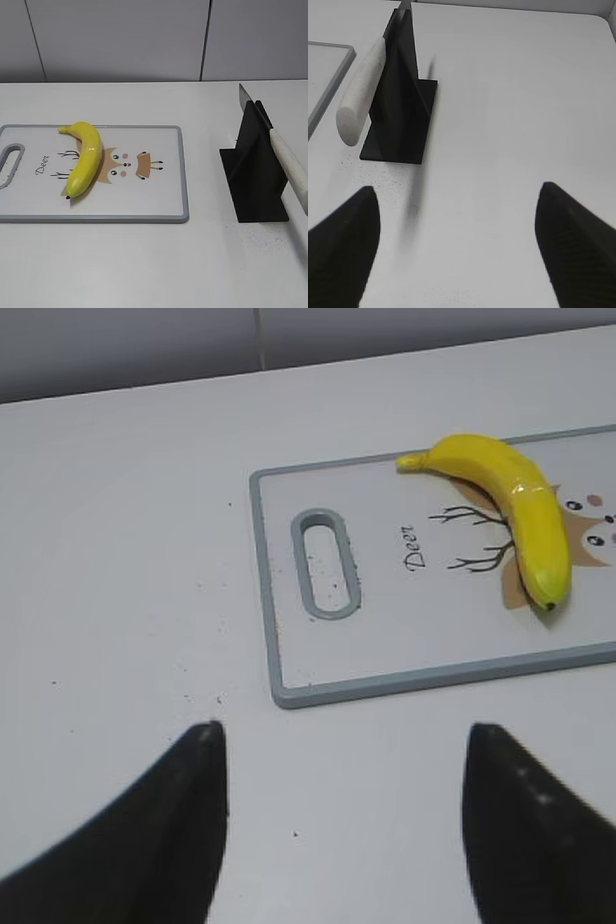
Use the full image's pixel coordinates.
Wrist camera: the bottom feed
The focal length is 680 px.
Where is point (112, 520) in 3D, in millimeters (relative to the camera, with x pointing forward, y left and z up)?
(533, 151, 74)

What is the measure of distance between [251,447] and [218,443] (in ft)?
0.099

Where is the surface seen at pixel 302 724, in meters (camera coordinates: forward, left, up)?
(0.410, 0.003, -0.065)

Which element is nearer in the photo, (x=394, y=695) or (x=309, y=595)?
(x=394, y=695)

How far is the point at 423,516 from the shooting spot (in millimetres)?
511

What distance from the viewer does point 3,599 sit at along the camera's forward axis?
1.598ft

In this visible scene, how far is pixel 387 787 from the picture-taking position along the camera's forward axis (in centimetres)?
37.9

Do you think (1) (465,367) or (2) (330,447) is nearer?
(2) (330,447)

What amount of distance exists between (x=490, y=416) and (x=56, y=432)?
15.22 inches

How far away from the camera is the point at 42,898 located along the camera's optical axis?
70 mm

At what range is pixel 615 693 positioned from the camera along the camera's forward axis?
1.343 ft

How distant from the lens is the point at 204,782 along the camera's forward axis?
0.103m

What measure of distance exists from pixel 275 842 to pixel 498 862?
0.280 metres

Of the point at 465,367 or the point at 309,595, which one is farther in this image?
the point at 465,367

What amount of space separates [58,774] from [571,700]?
302 mm

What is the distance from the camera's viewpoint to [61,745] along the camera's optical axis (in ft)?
1.343

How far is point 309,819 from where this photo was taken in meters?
0.371

